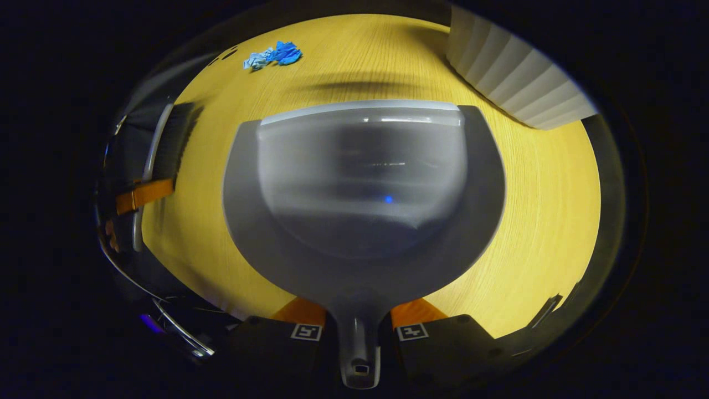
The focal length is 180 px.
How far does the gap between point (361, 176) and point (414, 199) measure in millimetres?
45

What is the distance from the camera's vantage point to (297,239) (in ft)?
0.475

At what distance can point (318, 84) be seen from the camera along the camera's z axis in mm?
141

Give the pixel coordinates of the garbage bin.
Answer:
(515, 77)

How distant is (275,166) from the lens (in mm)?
142

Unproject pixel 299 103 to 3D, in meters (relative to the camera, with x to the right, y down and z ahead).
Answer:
(-0.055, -0.113, 0.143)

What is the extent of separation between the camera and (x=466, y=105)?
123 millimetres

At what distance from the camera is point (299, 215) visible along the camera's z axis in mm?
143

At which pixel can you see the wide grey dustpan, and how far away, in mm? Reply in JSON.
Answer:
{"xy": [363, 199], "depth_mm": 136}

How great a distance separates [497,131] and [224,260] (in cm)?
33.6

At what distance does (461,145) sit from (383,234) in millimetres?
106

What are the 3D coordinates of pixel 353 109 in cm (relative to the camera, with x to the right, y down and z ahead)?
(-0.2, -8.6, 12.4)

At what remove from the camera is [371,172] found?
133 mm

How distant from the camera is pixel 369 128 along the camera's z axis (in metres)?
0.127

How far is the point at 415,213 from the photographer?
0.132 metres

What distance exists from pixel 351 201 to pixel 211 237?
0.587 ft

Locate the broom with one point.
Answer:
[166, 141]
